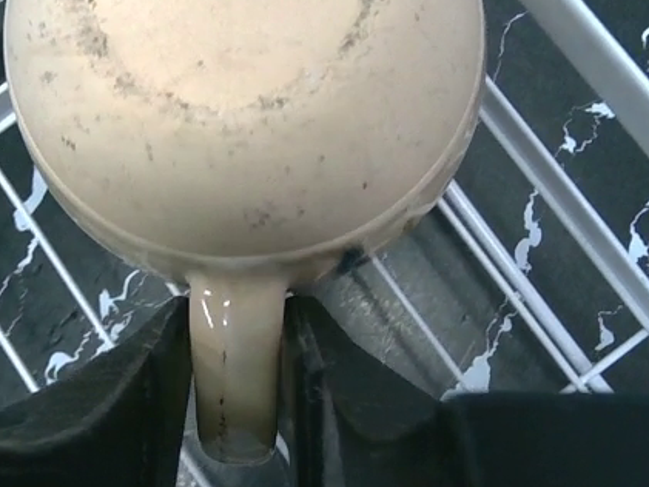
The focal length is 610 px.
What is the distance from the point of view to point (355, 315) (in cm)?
22.5

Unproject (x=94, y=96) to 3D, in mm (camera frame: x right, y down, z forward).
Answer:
(-38, -24, 97)

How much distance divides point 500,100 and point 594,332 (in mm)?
100

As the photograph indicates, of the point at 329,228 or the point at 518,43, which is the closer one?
the point at 329,228

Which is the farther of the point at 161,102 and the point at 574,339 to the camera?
the point at 574,339

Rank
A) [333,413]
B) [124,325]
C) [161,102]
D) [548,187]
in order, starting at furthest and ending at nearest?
[124,325] → [548,187] → [161,102] → [333,413]

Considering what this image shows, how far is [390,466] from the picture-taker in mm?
47

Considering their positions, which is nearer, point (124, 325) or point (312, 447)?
point (312, 447)

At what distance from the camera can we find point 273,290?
0.116 metres

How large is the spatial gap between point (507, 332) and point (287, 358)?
0.125 m

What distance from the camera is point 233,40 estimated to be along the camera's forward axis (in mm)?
97

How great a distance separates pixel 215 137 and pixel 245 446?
0.221ft

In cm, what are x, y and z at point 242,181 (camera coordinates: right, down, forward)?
(-1.3, -1.0, 9.8)

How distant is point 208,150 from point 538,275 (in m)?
0.165

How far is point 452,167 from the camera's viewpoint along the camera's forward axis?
0.117 m

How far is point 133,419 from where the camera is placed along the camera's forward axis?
7.8 cm

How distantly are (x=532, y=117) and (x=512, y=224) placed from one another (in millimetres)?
41

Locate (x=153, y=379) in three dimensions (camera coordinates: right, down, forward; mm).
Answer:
(-27, 21, 94)

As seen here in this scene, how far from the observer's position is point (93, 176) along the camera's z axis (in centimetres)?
10.0

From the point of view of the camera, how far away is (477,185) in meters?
0.231

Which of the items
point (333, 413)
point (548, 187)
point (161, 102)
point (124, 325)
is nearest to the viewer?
point (333, 413)

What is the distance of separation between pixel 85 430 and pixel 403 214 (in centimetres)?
6.8

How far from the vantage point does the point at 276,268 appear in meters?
0.110
